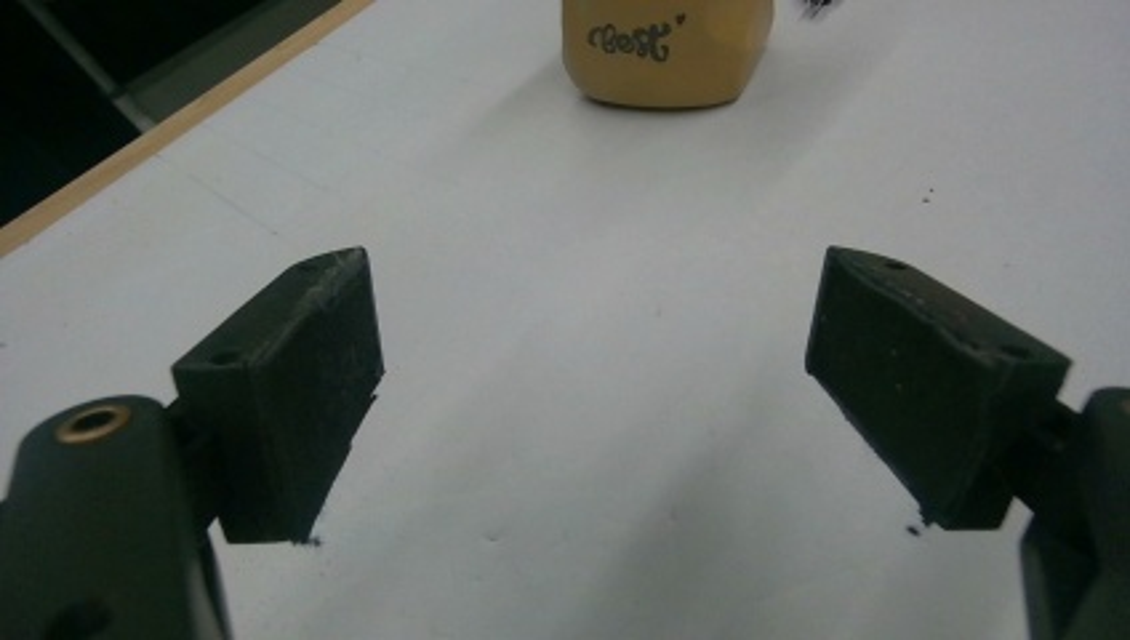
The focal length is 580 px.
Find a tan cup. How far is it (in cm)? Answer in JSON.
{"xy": [662, 54], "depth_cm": 20.9}
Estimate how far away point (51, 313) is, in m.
0.26
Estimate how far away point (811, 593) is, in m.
0.12
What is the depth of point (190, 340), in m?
0.22
